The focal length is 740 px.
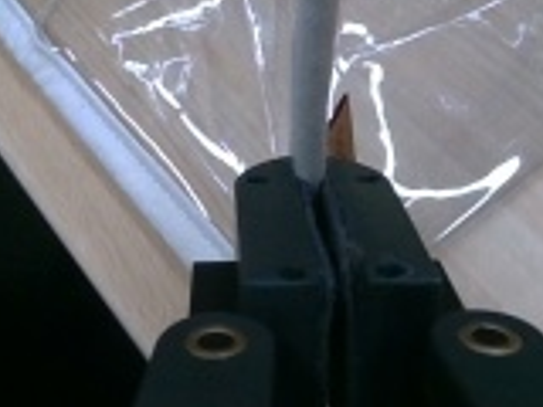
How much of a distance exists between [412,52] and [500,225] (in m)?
0.05

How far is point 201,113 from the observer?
0.19 metres

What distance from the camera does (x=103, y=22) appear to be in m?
0.20

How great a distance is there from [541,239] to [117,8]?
12.6 cm

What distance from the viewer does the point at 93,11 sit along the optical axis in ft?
0.67

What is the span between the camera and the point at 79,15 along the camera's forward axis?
204mm

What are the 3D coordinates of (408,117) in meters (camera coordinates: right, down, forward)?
(0.033, -0.021, 0.181)

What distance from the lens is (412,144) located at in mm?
178

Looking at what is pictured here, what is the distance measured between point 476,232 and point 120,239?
0.267ft

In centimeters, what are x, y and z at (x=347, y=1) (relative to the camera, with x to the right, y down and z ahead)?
(2.0, -5.5, 19.8)

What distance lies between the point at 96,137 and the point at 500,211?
0.10 m

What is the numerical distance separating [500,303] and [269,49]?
86mm

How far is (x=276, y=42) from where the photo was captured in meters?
0.19

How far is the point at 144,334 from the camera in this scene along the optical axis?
0.535 ft

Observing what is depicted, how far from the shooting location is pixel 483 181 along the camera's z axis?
0.17 m

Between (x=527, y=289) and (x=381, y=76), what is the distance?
63 mm

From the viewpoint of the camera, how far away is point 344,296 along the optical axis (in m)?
0.08

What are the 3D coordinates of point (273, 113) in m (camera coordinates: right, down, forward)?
(0.000, -0.023, 0.185)

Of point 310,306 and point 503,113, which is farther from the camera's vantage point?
point 503,113
